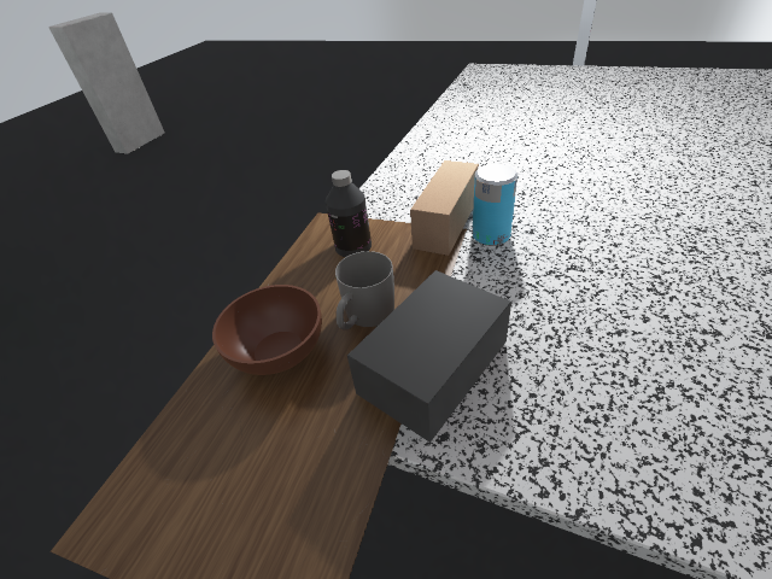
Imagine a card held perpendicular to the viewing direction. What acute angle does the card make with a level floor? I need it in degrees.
48°
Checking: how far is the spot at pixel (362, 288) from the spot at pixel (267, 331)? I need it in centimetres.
16 cm
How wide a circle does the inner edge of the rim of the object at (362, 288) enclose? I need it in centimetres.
8 cm
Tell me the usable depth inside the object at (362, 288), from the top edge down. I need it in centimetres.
8 cm
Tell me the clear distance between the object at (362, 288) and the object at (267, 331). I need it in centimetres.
2 cm
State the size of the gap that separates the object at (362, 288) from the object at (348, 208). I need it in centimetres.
9 cm
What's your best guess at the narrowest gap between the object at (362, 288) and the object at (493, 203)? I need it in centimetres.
19 cm
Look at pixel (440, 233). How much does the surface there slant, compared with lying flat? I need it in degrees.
90°
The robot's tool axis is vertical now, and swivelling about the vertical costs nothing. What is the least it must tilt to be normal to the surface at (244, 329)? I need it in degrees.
51°
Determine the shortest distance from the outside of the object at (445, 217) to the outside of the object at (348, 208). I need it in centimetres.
7 cm
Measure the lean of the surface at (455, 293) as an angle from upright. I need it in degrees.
90°
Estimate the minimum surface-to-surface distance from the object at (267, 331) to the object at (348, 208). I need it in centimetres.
15 cm
